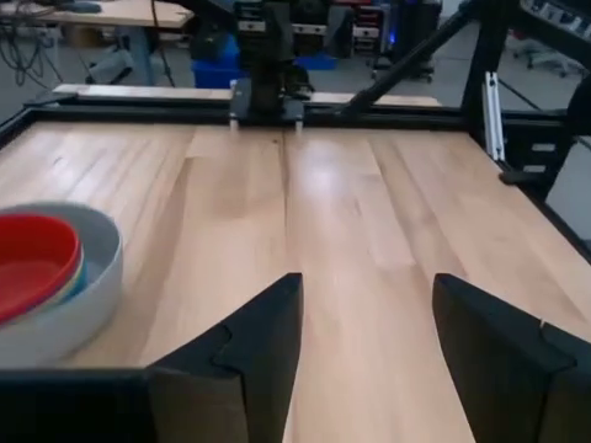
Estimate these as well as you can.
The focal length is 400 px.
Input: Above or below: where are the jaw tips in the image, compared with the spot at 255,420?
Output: Above.
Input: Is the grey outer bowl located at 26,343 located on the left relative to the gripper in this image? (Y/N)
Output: Y.
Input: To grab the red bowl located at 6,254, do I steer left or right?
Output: Left.
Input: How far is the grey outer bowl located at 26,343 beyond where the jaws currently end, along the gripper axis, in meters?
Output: 0.119 m.
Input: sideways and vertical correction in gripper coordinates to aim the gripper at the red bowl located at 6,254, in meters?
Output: Left: 0.280 m, down: 0.077 m.
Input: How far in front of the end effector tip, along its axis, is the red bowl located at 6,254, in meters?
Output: 0.199 m.
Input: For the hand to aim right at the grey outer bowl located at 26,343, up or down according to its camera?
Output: Down.
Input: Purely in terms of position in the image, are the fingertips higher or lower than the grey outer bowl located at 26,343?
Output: Higher.
